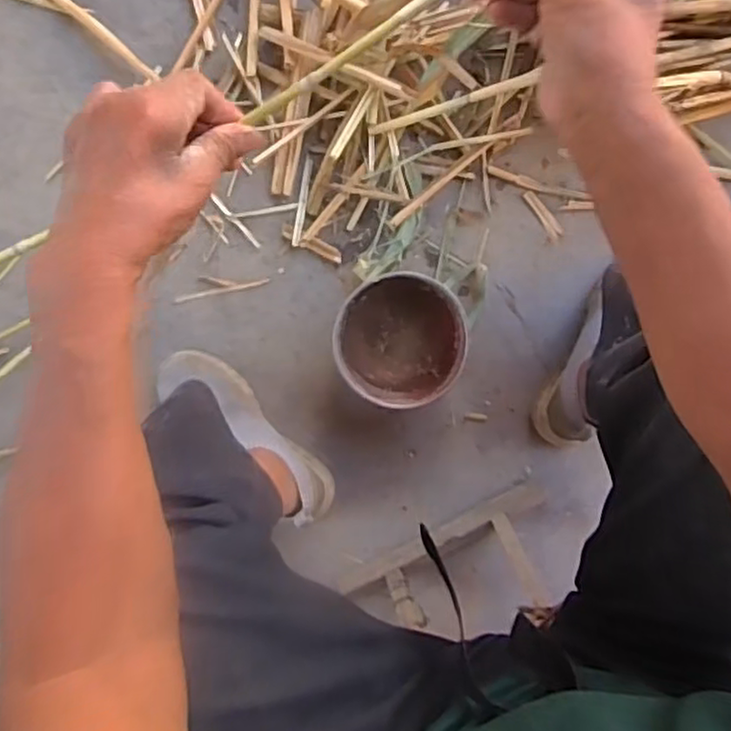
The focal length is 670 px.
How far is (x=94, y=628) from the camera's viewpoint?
34.2cm

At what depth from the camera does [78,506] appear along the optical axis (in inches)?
13.57

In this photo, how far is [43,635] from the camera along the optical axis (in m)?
0.336

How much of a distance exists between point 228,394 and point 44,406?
499mm

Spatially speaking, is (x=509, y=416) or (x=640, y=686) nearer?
(x=640, y=686)

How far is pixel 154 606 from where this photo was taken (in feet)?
1.209

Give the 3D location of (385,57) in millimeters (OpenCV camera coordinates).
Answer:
(23, -362, 762)

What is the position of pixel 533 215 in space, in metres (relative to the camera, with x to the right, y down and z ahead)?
(0.224, -0.200, 0.871)

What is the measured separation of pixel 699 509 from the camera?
44.9 centimetres

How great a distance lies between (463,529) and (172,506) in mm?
519

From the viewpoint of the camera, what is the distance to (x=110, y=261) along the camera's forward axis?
34.3 cm

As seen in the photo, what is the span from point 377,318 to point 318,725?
1.593ft

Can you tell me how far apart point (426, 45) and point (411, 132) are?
4.37 inches

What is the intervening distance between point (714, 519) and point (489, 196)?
53.8 cm

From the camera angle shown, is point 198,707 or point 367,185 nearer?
point 198,707

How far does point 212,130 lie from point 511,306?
1.925 ft

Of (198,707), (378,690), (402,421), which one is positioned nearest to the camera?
(198,707)

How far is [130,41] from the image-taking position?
2.684ft

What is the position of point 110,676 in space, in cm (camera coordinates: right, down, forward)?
(-12.0, 14.5, 33.5)

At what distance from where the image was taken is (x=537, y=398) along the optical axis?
2.963ft

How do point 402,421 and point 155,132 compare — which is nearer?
point 155,132

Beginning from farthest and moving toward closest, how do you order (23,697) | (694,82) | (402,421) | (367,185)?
(402,421) > (367,185) > (694,82) > (23,697)

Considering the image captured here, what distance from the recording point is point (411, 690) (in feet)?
1.684
